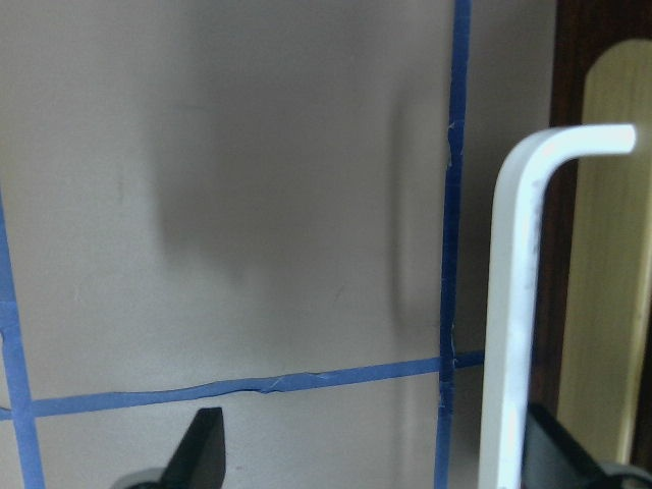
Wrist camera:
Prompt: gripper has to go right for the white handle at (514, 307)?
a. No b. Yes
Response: b. Yes

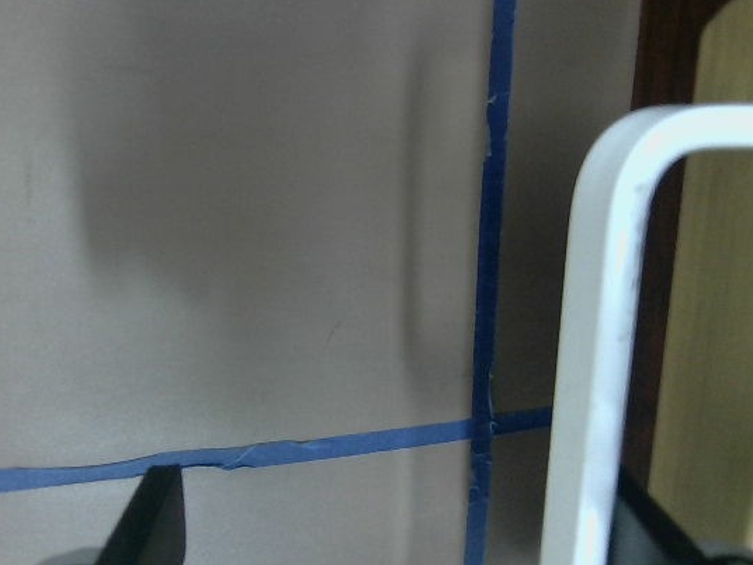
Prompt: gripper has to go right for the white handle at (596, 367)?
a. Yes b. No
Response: a. Yes

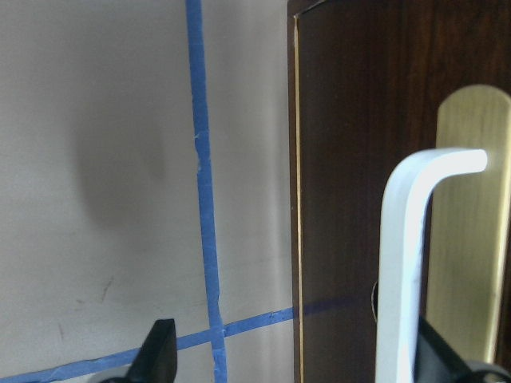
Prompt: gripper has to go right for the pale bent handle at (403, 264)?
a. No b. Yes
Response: b. Yes

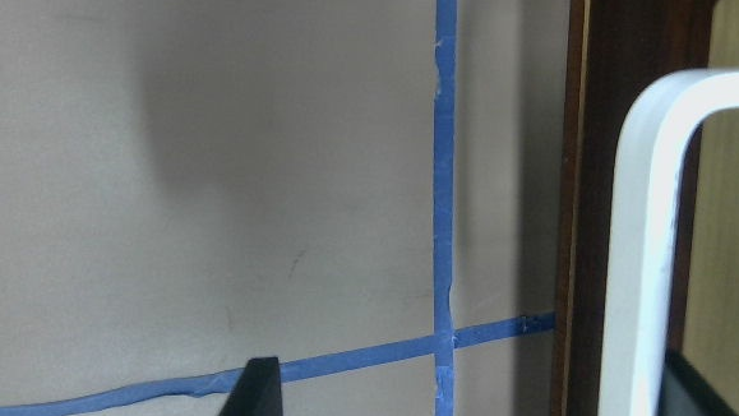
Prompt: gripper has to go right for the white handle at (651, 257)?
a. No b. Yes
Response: b. Yes

